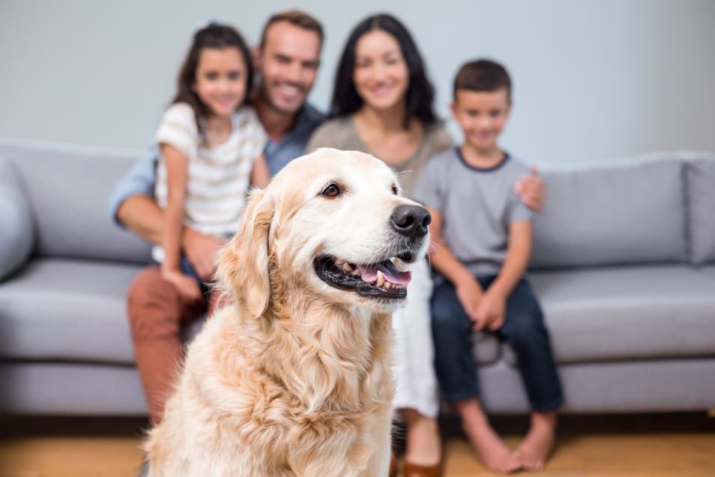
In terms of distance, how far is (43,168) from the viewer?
9.31 ft

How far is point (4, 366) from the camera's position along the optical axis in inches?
87.2

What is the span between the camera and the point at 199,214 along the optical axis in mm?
2362

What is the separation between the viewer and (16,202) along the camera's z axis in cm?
261

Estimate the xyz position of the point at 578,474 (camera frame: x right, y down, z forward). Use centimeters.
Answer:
(68, 72, 209)

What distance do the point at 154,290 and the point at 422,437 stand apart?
0.94 m

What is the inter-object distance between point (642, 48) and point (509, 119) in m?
0.80

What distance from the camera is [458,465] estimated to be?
85.5 inches

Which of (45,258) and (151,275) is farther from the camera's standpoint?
(45,258)

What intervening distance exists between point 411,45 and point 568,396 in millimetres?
1319

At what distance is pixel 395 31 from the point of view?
2.44 meters

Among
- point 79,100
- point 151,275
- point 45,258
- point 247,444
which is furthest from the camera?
point 79,100

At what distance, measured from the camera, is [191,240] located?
7.39ft

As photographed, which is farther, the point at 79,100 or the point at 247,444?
the point at 79,100

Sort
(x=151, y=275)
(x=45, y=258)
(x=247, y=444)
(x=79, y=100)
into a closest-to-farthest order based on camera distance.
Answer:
(x=247, y=444)
(x=151, y=275)
(x=45, y=258)
(x=79, y=100)

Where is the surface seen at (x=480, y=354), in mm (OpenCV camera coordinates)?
(394, 372, 2195)

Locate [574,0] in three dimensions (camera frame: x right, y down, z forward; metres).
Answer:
(1.12, -1.23, 3.53)

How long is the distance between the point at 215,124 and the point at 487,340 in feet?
3.94

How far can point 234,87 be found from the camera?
7.67ft

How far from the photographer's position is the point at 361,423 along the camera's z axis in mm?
1279

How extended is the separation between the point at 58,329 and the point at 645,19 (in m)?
3.17

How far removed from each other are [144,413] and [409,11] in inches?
92.8

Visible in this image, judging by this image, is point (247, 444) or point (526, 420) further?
point (526, 420)
